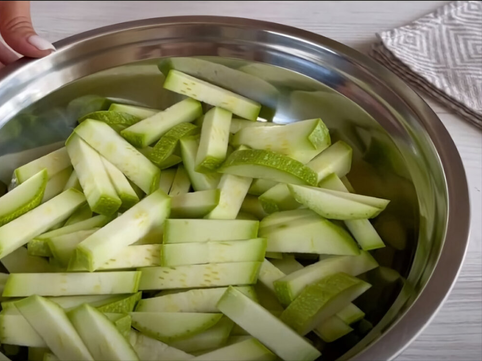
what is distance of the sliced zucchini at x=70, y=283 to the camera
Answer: 39.6 cm.
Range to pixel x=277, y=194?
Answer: 43.0 cm.
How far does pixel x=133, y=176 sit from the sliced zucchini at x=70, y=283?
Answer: 8.1 cm.
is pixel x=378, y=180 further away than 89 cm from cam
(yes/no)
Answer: No.
